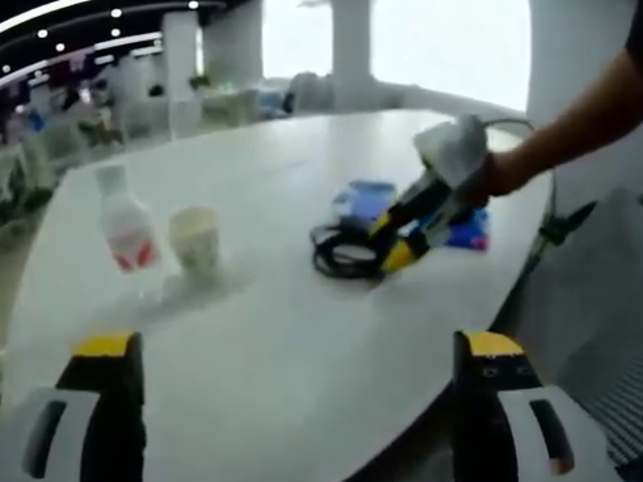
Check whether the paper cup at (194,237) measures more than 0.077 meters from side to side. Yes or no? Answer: no
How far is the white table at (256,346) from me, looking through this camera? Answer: roughly 0.261 meters
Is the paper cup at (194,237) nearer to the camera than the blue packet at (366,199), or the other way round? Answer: the paper cup
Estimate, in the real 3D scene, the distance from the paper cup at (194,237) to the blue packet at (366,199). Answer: roughly 0.325 meters
